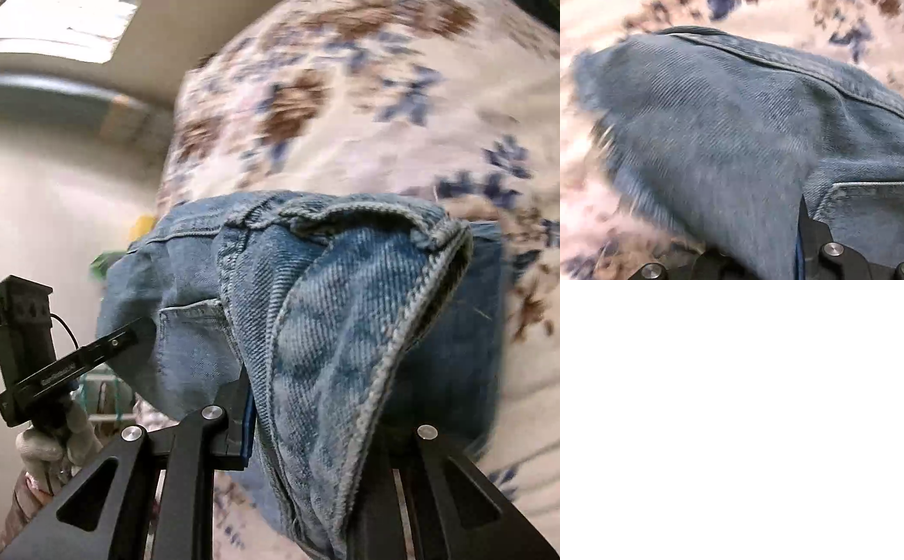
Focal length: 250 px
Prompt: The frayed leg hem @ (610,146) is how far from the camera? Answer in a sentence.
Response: I'd say 9.4 centimetres.

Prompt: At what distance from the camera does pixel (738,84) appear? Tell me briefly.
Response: 10.9 centimetres or so.

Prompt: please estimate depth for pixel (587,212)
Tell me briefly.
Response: Estimated at 21.6 centimetres.

